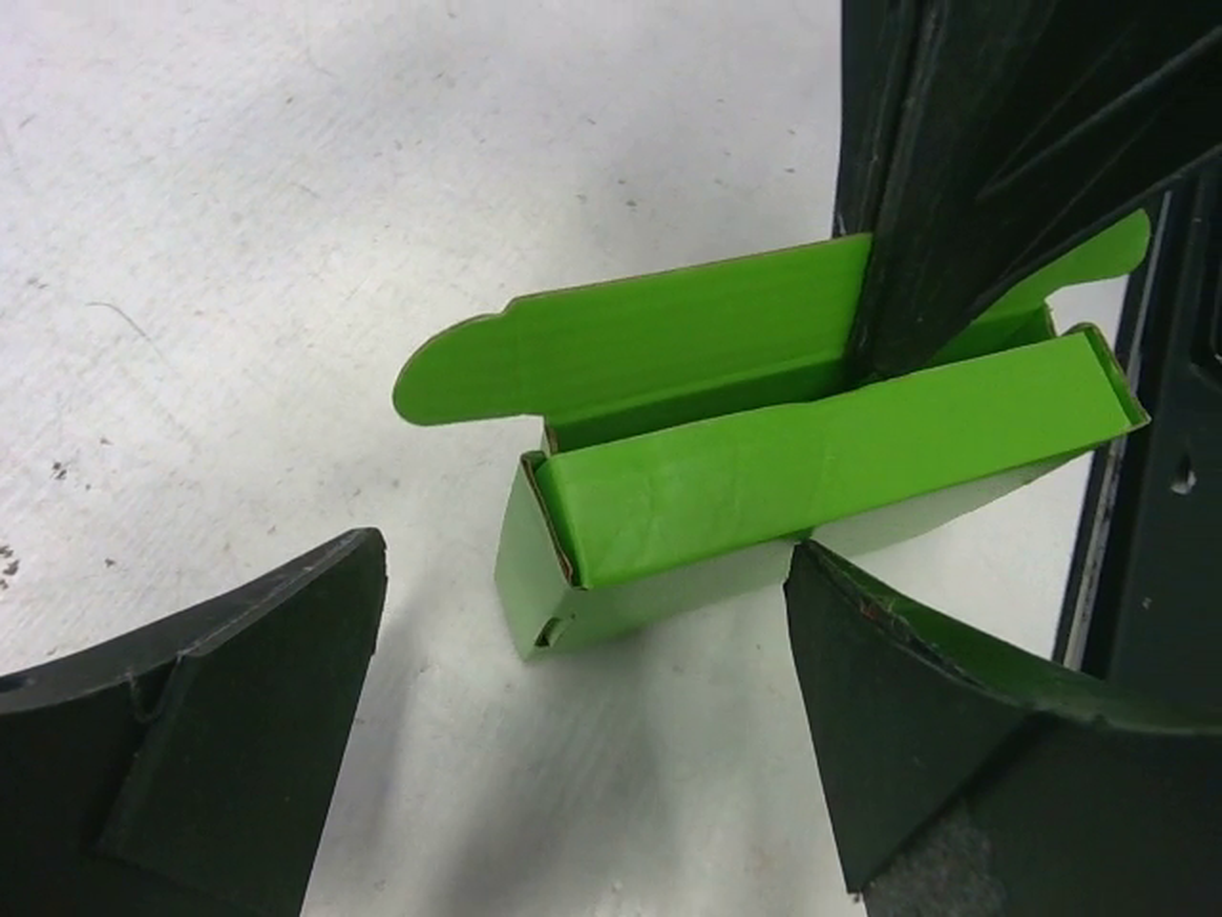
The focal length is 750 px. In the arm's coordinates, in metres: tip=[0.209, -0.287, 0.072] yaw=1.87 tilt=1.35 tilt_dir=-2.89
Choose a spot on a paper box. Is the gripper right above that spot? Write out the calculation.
Paper box: at (707, 440)
Where the gripper would land: (581, 553)
Error right in the image ≈ 0.016 m
Error up in the image ≈ 0.012 m
Image right, in the arm's axes = (cos(yaw), sin(yaw)) = (cos(1.87), sin(1.87)) = (-0.295, 0.956)
Image up, in the arm's axes = (-sin(yaw), cos(yaw)) = (-0.956, -0.295)
Move = error right · image right + error up · image up = 0.016 · (-0.295, 0.956) + 0.012 · (-0.956, -0.295) = (-0.016, 0.012) m
Target = tip + move = (0.209, -0.287) + (-0.016, 0.012) = (0.193, -0.275) m
Distance to move = √((-0.016)² + 0.012²) = 0.02000 m
Lined up (within 0.02 m)? 0.02000 ≥ 0.02, so no
